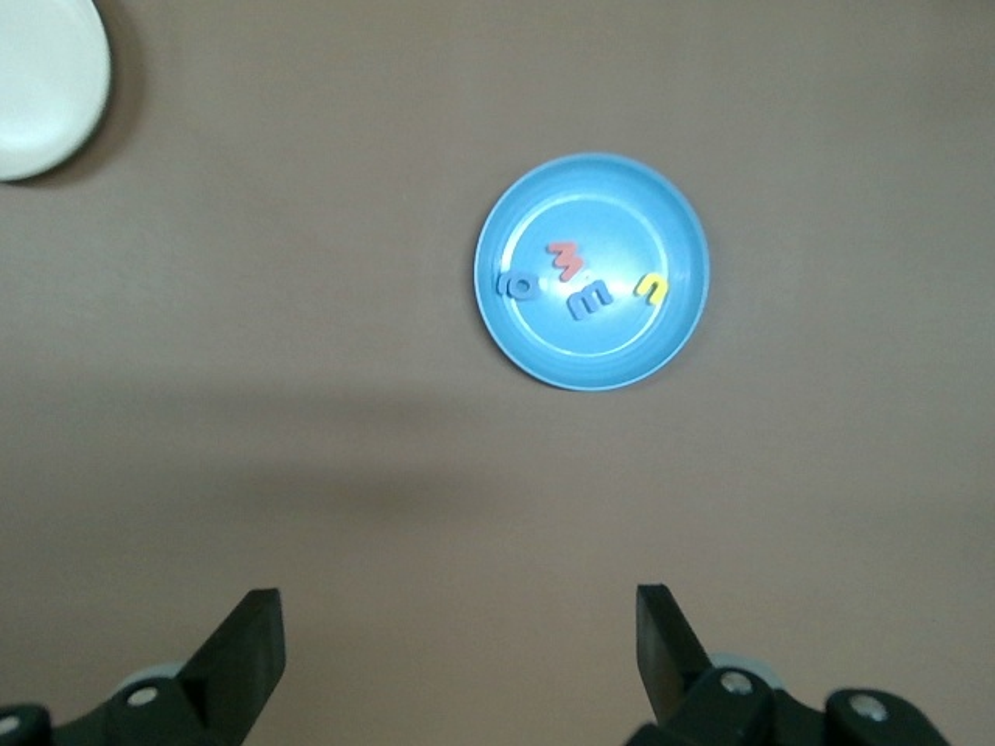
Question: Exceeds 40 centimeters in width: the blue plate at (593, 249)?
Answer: No

